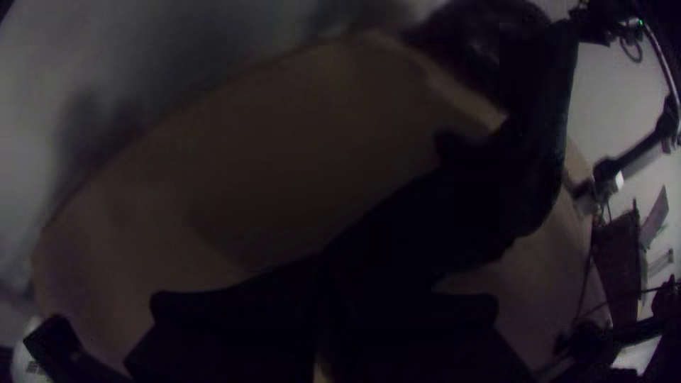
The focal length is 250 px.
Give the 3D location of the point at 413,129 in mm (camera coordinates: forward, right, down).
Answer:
(348, 139, -102)

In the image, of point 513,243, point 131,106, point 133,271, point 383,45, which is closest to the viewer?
point 133,271

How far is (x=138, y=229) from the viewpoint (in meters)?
0.239

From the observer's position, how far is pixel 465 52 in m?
0.388

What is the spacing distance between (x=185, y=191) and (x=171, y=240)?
2.54 inches

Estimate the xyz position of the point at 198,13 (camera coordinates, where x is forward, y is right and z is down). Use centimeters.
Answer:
(30.5, -22.4, -33.0)

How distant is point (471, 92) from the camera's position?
16.77 inches

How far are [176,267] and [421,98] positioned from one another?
44.8cm

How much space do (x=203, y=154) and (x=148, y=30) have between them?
0.869 ft

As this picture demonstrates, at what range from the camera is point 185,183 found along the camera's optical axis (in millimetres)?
272

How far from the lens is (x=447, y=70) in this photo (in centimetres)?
45.1

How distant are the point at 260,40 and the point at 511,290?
662mm

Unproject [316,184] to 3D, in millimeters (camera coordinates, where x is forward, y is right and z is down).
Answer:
(289, -8, -14)

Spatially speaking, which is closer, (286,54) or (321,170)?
(321,170)

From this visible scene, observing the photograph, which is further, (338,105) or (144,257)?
(338,105)

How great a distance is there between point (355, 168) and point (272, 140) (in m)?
0.114

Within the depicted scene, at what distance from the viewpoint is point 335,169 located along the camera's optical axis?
301 mm

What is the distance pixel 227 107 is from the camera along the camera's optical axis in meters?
0.333

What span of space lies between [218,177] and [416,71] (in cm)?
41.9

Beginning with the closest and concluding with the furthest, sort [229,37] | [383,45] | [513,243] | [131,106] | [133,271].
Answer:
[133,271], [513,243], [131,106], [229,37], [383,45]

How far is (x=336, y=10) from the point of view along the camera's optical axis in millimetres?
517

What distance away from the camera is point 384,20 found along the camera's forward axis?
654 millimetres

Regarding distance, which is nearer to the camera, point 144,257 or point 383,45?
point 144,257
